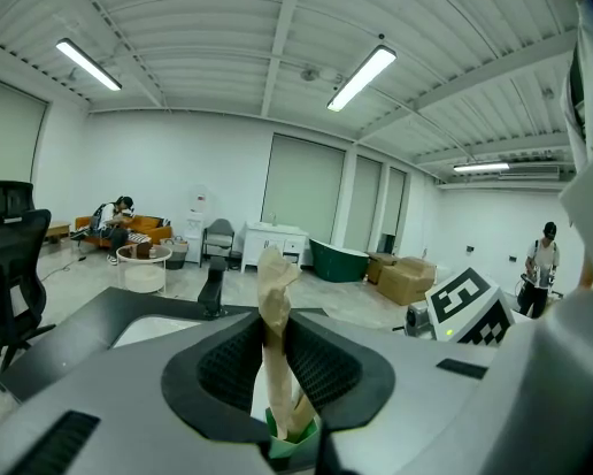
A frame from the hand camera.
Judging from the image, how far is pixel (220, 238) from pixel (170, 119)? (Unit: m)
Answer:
About 2.663 m.
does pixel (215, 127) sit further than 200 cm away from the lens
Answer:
Yes.
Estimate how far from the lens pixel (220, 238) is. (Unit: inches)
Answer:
About 114.4 in.
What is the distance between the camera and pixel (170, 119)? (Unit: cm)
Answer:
About 248.1 cm.
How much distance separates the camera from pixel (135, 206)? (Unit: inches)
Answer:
About 101.0 in.
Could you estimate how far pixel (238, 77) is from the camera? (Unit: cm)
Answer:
About 193.8 cm.
